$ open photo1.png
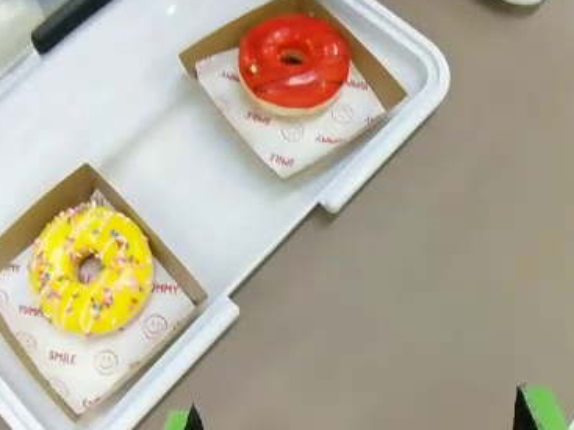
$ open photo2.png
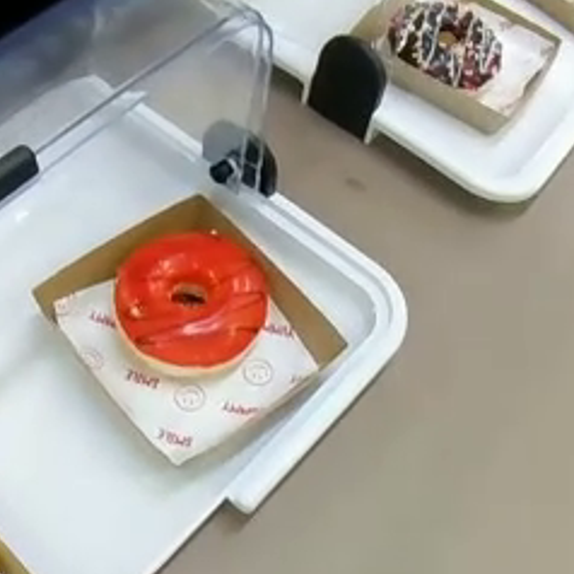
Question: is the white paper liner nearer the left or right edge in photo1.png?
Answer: left

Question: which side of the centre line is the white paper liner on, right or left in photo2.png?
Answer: left

